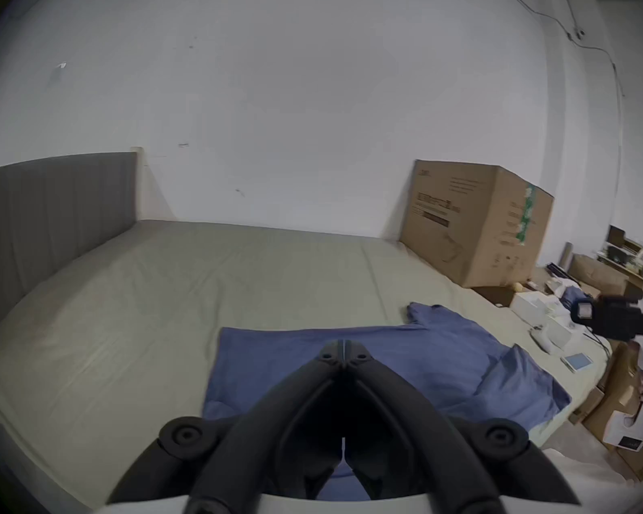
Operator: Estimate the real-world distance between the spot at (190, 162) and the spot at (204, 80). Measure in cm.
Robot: My estimate is 43.3 cm.
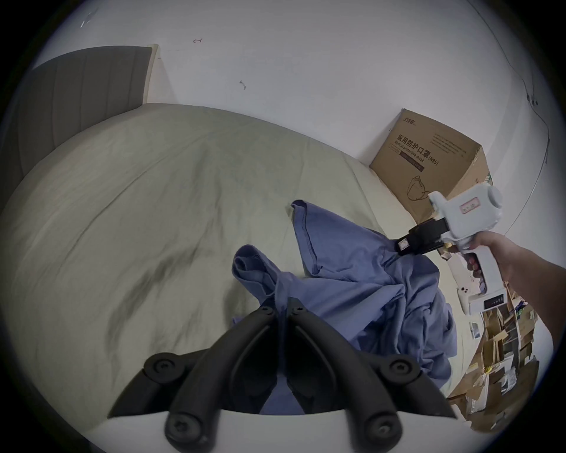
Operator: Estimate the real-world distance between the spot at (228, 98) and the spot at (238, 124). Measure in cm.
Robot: My estimate is 33.7 cm.
